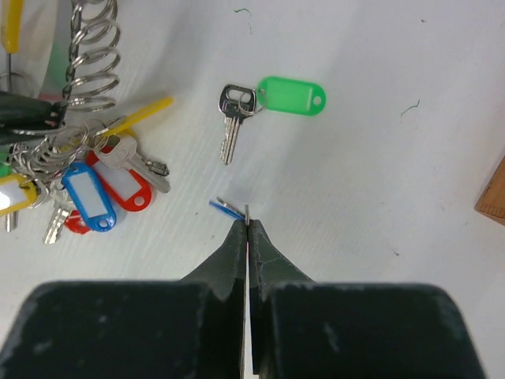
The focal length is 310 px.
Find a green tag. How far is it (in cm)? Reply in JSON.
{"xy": [286, 95], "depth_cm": 20.6}
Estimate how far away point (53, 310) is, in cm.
3.1
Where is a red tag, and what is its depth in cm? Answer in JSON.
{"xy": [127, 187], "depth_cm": 20.1}
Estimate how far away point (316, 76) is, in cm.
20.9
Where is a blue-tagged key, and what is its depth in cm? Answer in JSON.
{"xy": [81, 181], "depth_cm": 18.9}
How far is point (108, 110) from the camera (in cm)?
19.6
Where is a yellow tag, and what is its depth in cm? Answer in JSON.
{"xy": [16, 197], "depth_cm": 19.4}
